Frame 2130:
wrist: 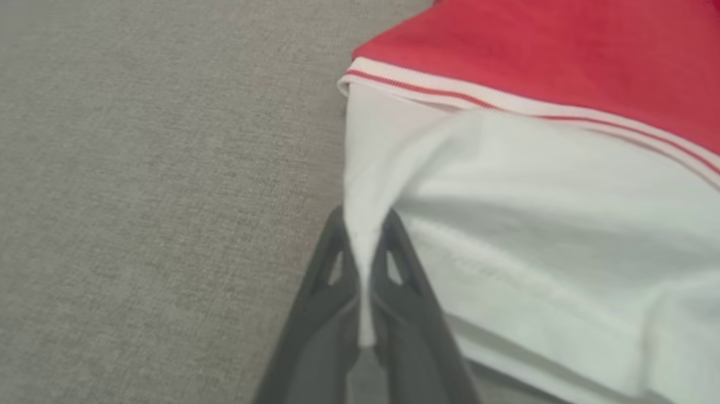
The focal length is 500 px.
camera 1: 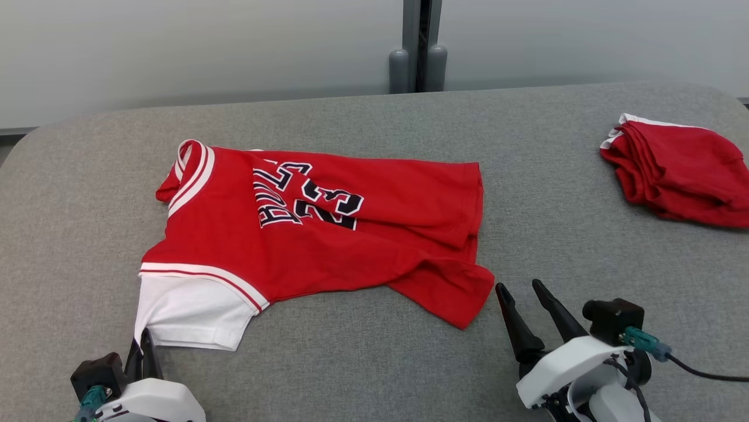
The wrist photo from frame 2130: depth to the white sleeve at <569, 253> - 0.12 m.
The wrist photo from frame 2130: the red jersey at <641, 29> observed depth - 0.17 m.
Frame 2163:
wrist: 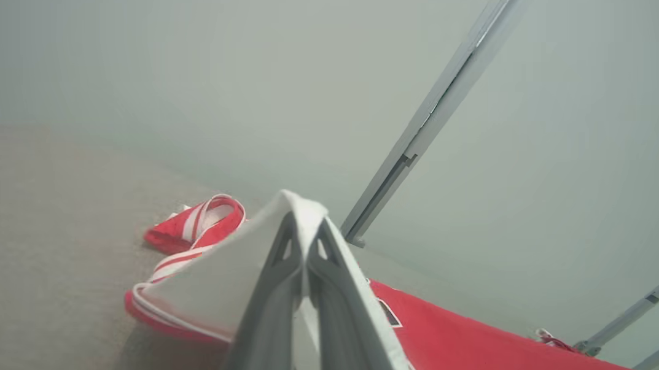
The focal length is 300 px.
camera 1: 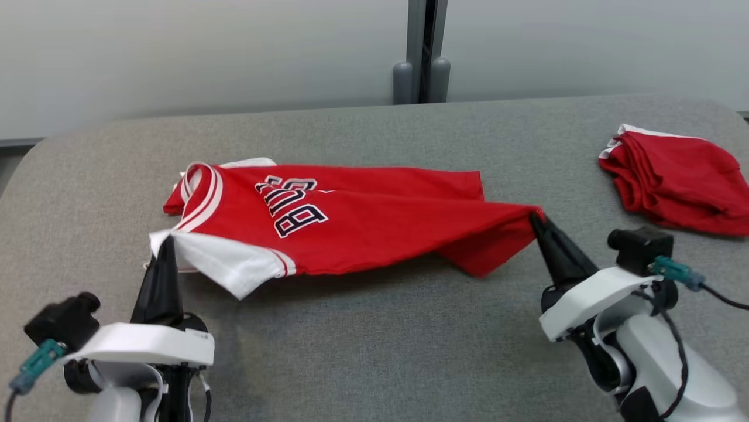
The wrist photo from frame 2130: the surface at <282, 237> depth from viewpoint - 0.15 m.
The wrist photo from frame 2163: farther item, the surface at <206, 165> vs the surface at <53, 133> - The surface at <206, 165>.
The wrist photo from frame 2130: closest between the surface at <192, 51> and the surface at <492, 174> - The surface at <492, 174>.
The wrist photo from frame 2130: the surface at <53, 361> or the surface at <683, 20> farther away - The surface at <683, 20>.
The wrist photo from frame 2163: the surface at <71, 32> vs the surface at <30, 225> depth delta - 0.33 m.
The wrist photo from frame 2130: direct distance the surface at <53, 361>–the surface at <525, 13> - 0.19 m.
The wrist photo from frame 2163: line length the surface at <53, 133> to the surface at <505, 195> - 0.90 m.
